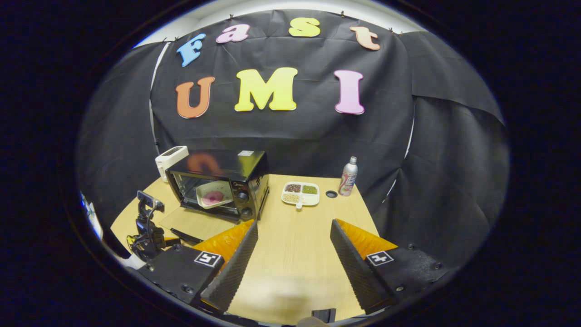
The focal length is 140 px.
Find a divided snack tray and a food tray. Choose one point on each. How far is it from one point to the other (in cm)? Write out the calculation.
Divided snack tray: pixel (305, 199), depth ≈ 57.3 cm
Food tray: pixel (220, 185), depth ≈ 52.1 cm
Gap across the image ≈ 34.5 cm
Depth gap = 57.3 - 52.1 = 5.2 cm
Total distance = √(gap across the image² + depth gap²) = √(34.5² + 5.2²) = 34.9 cm
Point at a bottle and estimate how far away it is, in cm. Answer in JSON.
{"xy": [350, 170], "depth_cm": 56.7}
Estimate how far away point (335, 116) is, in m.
0.682
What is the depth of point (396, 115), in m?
0.628
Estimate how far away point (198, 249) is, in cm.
7.5
